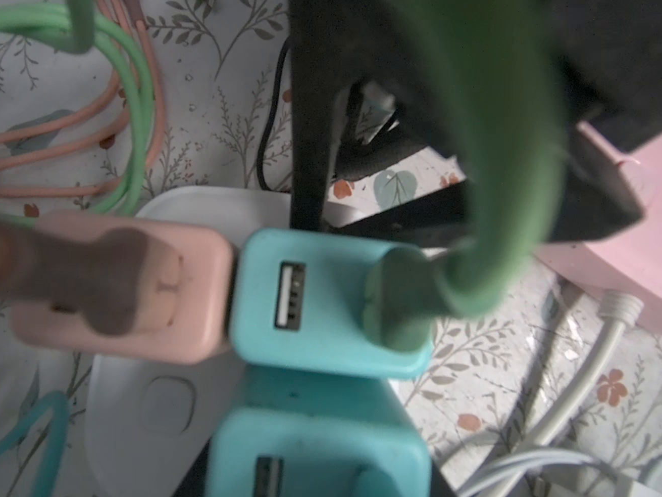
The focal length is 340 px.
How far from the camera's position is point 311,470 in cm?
6.1

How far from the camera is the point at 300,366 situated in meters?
0.067

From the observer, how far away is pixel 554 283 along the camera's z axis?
156 mm

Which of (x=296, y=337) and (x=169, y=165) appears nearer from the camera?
(x=296, y=337)

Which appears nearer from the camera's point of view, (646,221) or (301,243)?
(301,243)

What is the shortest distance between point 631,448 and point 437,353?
8.6 cm

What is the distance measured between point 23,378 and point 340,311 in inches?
5.47

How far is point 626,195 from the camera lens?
6.0 centimetres

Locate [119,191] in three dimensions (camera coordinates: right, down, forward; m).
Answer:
(-0.091, -0.023, 0.141)

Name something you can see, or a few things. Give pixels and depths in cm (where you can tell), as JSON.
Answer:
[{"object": "white socket", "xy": [150, 412]}, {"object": "teal plug", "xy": [318, 476], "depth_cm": 6.1}, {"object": "green cable", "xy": [502, 149]}, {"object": "pink plug", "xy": [124, 286]}]

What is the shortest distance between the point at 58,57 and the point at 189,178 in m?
0.083

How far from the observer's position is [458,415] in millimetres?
143

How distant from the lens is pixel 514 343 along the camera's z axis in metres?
0.150

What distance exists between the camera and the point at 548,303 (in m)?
0.154

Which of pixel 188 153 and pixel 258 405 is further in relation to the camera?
pixel 188 153

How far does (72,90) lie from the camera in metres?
0.146

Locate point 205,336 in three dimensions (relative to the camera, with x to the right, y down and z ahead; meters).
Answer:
(-0.024, 0.016, 0.063)

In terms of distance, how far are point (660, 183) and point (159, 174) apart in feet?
0.648
